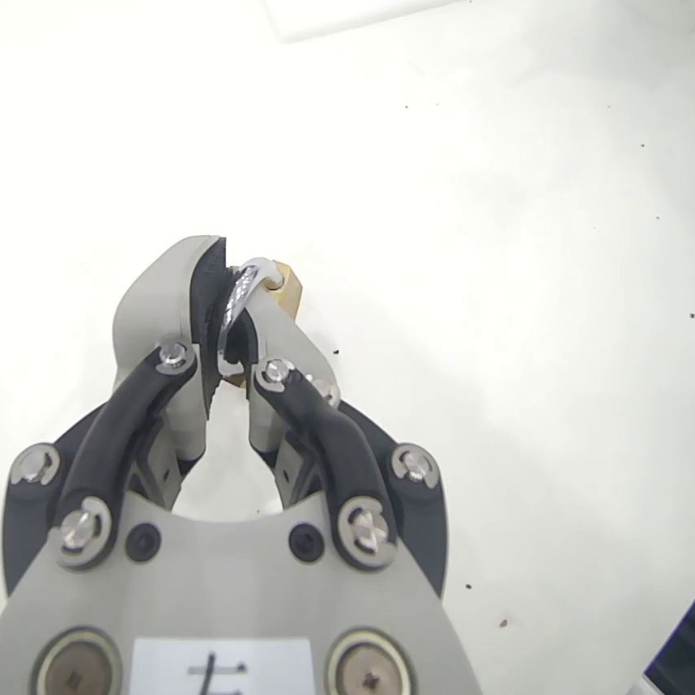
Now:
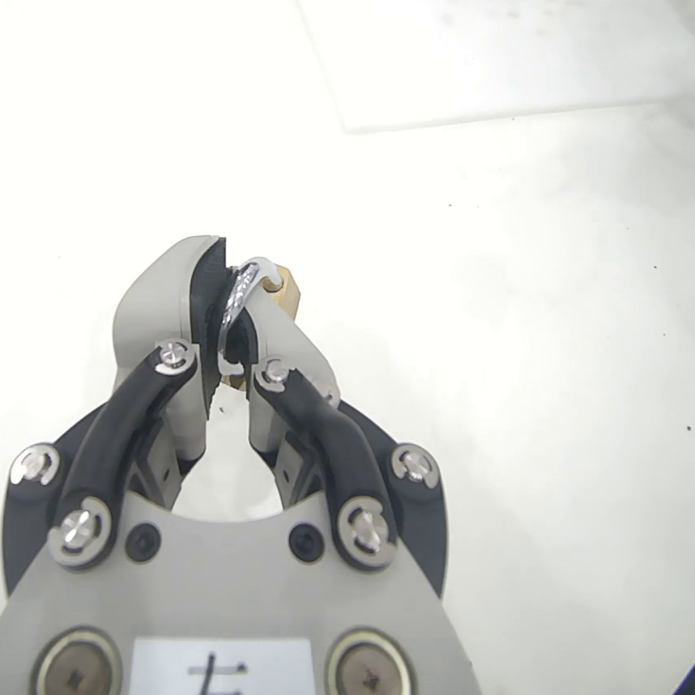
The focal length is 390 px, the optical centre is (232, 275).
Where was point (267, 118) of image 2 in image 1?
[192, 40]
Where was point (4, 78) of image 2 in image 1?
out of view
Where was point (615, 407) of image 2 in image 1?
[606, 304]
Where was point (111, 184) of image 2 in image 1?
[29, 139]
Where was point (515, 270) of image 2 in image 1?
[484, 169]
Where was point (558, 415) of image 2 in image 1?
[543, 319]
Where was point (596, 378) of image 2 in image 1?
[583, 275]
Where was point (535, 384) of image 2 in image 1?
[515, 290]
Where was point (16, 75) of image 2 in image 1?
out of view
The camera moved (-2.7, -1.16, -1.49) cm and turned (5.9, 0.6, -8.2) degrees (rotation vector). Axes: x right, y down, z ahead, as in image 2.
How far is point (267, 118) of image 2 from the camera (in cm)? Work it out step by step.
Match in image 1: (192, 40)
Lens distortion: small
Without the rotation = (192, 40) rotated by (-5.9, -0.6, 8.2) degrees = (220, 88)
Shift in x = 220 - 267 = -47 px
Pixels from centre = 220 - 232 = -12 px
Depth = (focal length * move right - pixels from centre * move ahead) / shift = (390 * (-2.7) - (-12) * (-1.49)) / (-47) = (-1053 - 17.88) / (-47) = -1070.88 / (-47) = 22.8 cm
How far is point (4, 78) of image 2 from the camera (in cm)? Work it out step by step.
Match in image 1: out of view, so can't triangulate
Estimated depth ~ 22.4 cm
